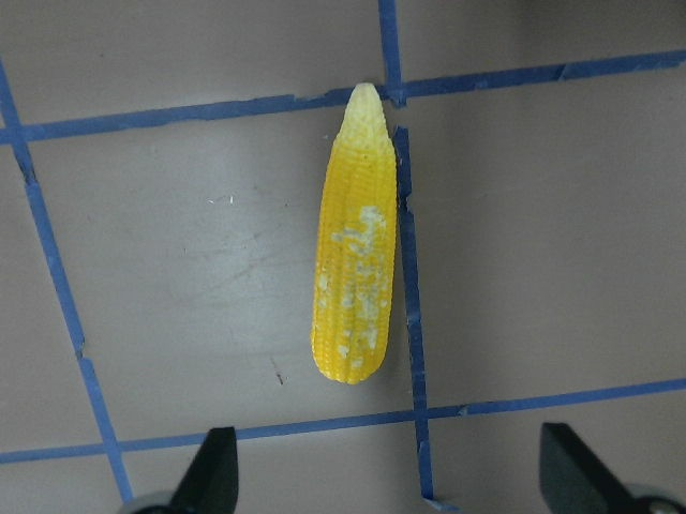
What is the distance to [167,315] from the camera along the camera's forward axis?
1.166 ft

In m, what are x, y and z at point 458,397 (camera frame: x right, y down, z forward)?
(0.086, 0.110, 0.385)

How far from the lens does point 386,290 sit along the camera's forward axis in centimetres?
31.2

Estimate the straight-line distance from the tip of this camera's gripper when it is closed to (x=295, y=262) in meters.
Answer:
0.199

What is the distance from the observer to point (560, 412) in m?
0.391

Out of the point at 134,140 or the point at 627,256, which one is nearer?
the point at 134,140

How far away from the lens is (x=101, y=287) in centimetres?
34.7

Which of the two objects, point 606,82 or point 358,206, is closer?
point 358,206

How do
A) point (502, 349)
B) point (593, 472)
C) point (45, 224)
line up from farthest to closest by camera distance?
point (502, 349)
point (45, 224)
point (593, 472)

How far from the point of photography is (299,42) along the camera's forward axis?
11.76 inches

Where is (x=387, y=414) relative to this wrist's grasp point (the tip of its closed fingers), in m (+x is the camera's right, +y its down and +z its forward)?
(0.019, 0.066, 0.227)

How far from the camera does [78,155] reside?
317 mm

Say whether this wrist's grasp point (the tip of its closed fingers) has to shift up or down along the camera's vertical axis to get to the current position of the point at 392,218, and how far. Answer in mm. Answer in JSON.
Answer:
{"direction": "up", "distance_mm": 81}

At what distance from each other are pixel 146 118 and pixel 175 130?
0.061ft

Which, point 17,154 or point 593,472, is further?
point 17,154

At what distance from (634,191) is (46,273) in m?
0.405

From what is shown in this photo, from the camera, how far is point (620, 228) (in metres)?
0.341

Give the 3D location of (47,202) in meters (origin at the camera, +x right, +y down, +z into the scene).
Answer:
(-0.198, -0.035, 0.326)

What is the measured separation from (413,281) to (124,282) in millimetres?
202

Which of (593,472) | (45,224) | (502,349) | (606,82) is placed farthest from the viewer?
(502,349)

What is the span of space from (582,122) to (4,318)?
41.8 centimetres

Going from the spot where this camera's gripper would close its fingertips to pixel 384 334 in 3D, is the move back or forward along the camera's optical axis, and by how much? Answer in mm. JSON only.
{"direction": "forward", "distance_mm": 162}

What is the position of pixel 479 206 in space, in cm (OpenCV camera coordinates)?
(8.9, -3.4, 33.4)

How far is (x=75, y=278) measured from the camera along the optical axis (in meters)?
0.344

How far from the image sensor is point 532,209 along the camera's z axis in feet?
1.101

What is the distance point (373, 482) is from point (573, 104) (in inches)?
12.74

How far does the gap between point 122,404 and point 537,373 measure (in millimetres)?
318
